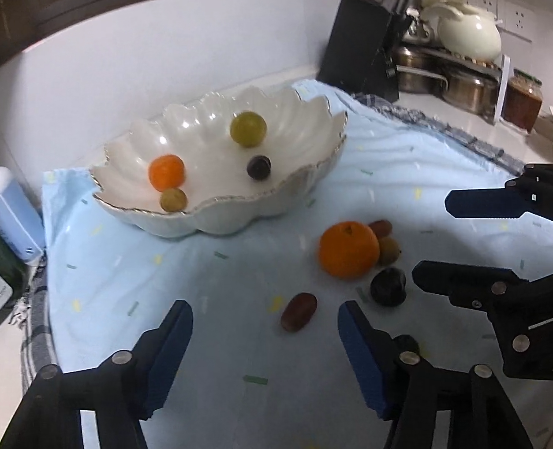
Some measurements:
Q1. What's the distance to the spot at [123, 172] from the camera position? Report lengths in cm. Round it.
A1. Roughly 29 cm.

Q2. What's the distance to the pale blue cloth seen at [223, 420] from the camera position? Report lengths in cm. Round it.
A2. Roughly 13 cm.

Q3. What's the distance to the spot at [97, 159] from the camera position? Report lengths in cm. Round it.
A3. Roughly 31 cm.

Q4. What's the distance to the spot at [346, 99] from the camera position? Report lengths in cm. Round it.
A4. Roughly 46 cm.

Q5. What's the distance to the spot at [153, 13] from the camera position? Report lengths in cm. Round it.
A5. Roughly 27 cm.

